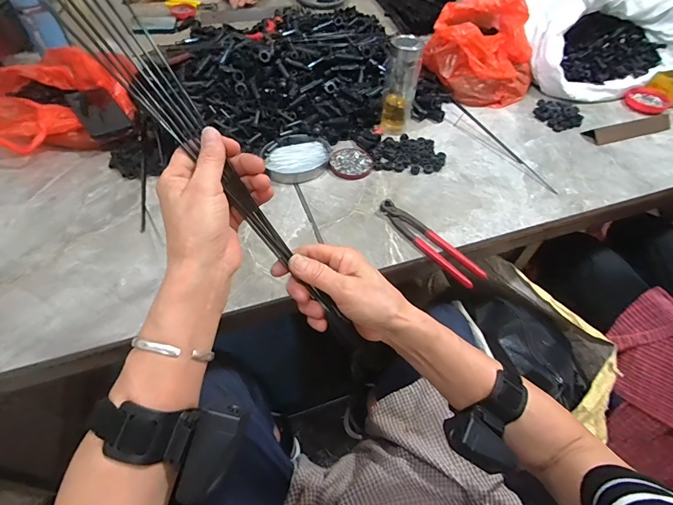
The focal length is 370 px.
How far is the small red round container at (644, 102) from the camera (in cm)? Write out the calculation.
Edge pixels: (624, 95), (670, 107)
Real span across the view ≈ 11.7 cm
Apparent span = √((670 - 624)² + (107 - 95)²) = 48 px
Distance from the camera = focal length × real span / apparent span = 370 × 11.7 / 48 = 90.2 cm
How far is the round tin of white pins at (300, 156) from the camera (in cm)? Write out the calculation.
Edge pixels: (260, 151), (332, 151)
Real span across the view ≈ 13.6 cm
Apparent span = 332 - 260 = 72 px
Distance from the camera = focal length × real span / apparent span = 370 × 13.6 / 72 = 69.9 cm
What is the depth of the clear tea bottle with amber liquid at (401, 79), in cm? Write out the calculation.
Edge pixels: (408, 34), (394, 135)
Real span across the view ≈ 20.5 cm
Apparent span = √((408 - 394)² + (135 - 34)²) = 102 px
Distance from the camera = focal length × real span / apparent span = 370 × 20.5 / 102 = 74.4 cm
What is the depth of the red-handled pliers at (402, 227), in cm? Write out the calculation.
Edge pixels: (384, 199), (483, 279)
Real span across the view ≈ 20.3 cm
Apparent span = √((483 - 384)² + (279 - 199)²) = 127 px
Distance from the camera = focal length × real span / apparent span = 370 × 20.3 / 127 = 59.1 cm
